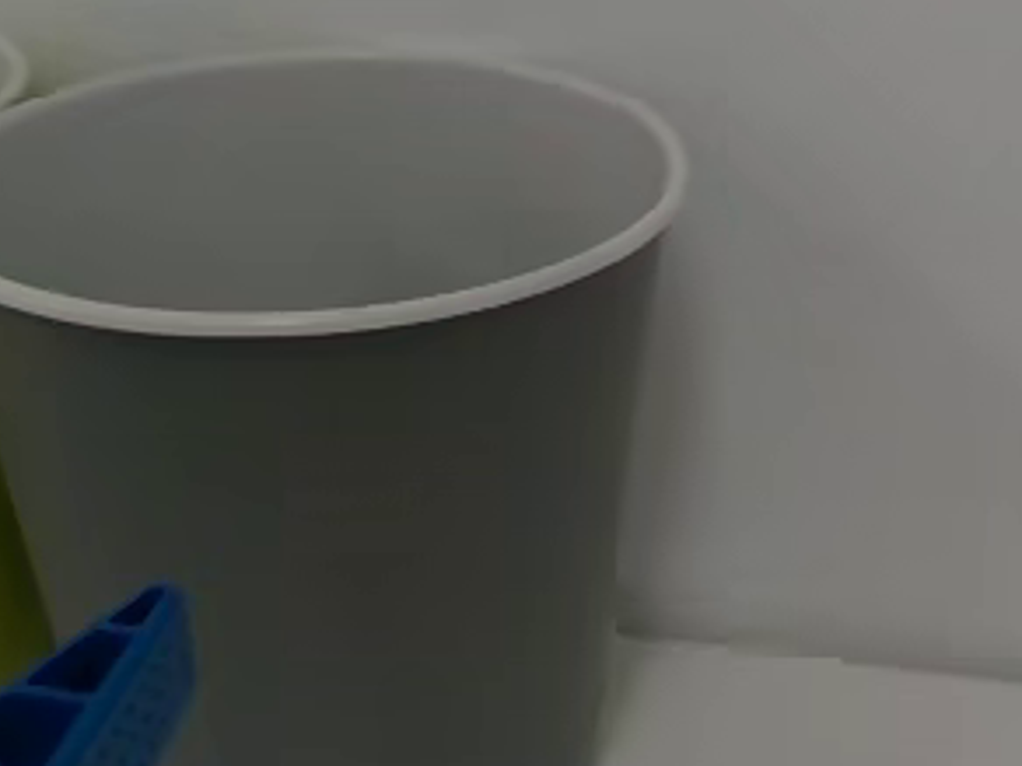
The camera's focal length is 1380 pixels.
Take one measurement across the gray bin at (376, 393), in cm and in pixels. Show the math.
Physical span ~ 16.6 cm
Edge pixels: (46, 591), (631, 386)
Span in the image = sqrt((631 - 46)**2 + (591 - 386)**2) = 620 px
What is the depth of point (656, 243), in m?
0.365
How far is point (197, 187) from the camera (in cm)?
46.4
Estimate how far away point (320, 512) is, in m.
0.325
